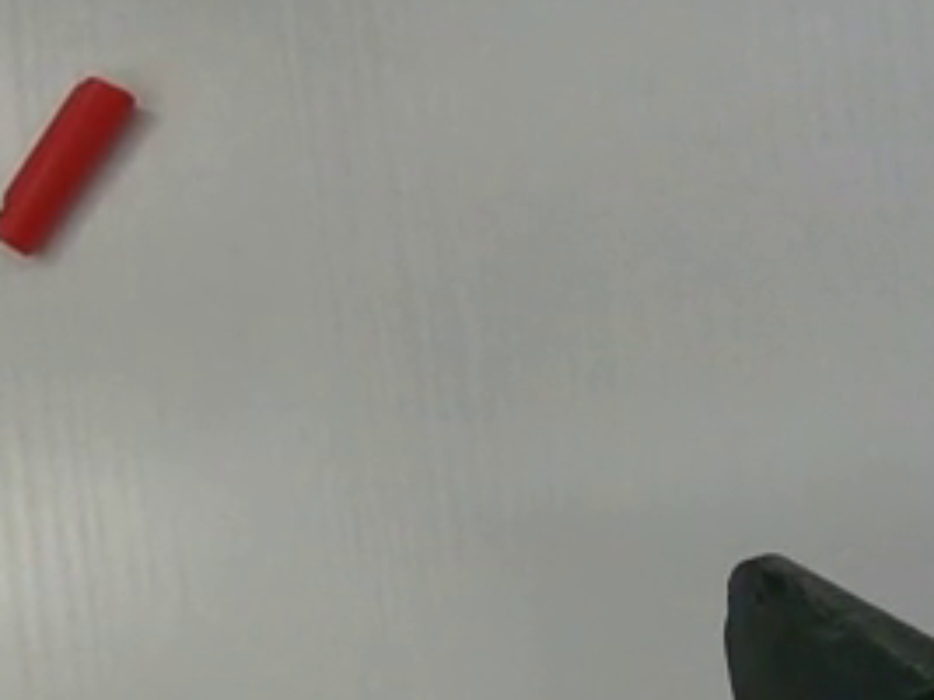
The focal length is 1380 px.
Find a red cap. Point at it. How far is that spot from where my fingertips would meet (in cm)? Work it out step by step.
Where the fingertips would meet: pixel (317, 591), depth ≈ 15.0 cm
Red cap: pixel (61, 166), depth ≈ 29.4 cm
Forward = object depth - fingertip depth = 29.4 - 15.0 = 14.4 cm
Right of the fingertips ≈ -5.6 cm
Down from the fingertips ≈ -7.6 cm
Distance = √(forward² + right² + down²) = √(14.4² + (-5.6)² + (-7.6)²) = 17.2 cm
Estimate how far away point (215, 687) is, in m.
0.292
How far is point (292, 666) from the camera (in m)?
0.289
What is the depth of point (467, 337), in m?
0.284
